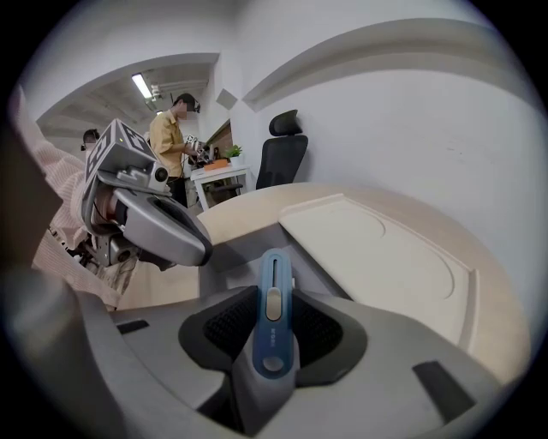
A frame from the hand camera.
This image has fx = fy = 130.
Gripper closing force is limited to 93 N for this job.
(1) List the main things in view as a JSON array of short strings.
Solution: ["blue utility knife", "gripper jaws", "second gripper device", "grey bin", "cream tray", "round wooden table", "black office chair", "white table", "green plant", "person in yellow top", "ceiling light"]
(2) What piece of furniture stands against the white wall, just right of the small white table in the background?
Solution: A black office chair
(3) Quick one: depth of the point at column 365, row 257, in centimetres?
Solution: 12.0
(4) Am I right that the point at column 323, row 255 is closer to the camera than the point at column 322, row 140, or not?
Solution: Yes
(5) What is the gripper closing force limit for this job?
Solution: 93 N
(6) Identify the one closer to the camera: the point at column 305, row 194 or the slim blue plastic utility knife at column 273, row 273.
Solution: slim blue plastic utility knife at column 273, row 273
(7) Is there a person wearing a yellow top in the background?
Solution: Yes
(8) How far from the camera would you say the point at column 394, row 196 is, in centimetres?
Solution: 45.0
